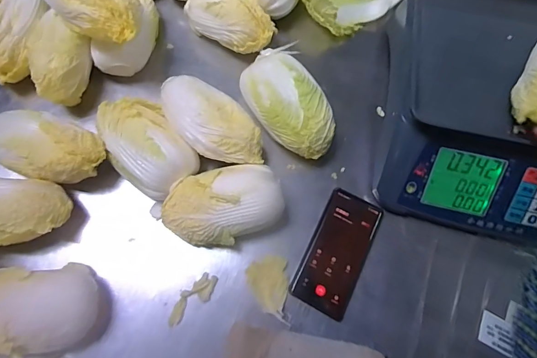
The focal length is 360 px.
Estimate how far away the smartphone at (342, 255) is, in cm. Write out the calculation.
Edge pixels: (361, 198), (314, 308)
Actual size across the view ≈ 16.9 cm
Size in the image = √((361 − 314)² + (308 − 198)²) = 120 px
Depth = focal length × actual size / size in the image = 360 × 16.9 / 120 = 50.7 cm
